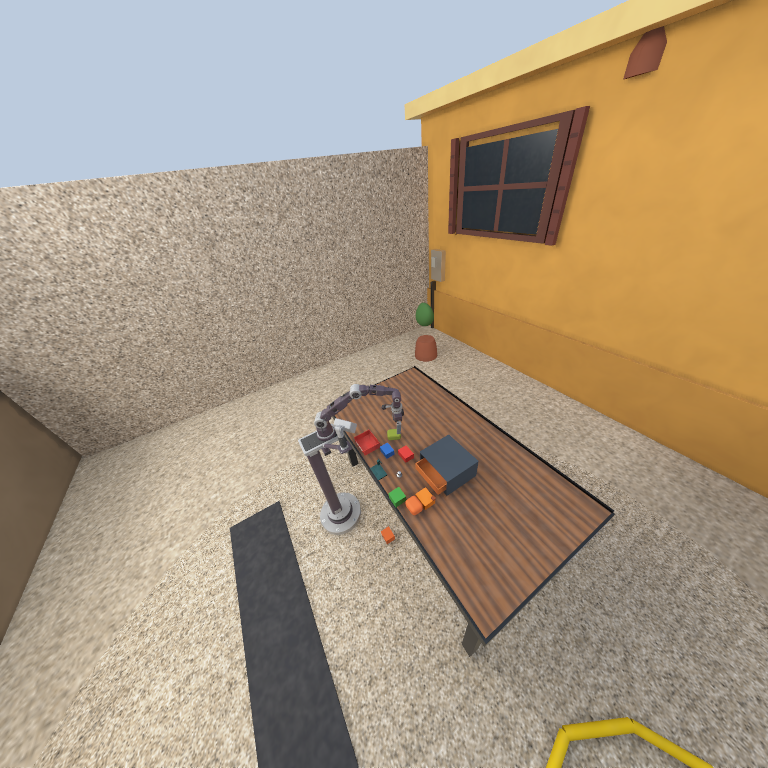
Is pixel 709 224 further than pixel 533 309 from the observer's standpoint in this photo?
No

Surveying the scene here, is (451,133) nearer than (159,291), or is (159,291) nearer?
(159,291)

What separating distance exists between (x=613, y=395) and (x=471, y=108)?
3450 millimetres

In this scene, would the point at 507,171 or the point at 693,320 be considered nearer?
the point at 693,320

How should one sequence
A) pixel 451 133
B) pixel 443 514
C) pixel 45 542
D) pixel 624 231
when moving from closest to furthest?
pixel 443 514 < pixel 624 231 < pixel 45 542 < pixel 451 133

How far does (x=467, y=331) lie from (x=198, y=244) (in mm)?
3685

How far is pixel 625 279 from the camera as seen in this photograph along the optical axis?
2.390 metres

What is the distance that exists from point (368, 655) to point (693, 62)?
421.9cm

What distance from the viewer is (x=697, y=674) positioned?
1.477 metres

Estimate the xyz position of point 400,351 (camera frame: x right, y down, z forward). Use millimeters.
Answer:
(276, -544, 4516)

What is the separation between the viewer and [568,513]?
145.1 centimetres

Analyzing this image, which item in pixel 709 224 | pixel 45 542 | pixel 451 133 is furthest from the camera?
pixel 451 133

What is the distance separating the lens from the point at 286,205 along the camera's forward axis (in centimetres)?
314.8

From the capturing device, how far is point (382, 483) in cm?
171.5

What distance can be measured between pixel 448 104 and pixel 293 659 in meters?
5.236

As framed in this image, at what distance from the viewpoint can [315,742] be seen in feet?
4.686

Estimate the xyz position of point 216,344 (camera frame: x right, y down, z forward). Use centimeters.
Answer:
(-215.5, -50.8, 347.2)

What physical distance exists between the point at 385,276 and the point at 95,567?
451.7cm

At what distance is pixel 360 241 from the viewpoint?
3782 millimetres

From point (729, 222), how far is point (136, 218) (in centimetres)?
477.9

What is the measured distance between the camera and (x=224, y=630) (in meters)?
1.853

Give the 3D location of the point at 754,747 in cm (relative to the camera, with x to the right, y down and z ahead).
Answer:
(176.4, 173.1, 128.5)

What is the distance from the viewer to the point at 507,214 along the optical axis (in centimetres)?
302.5
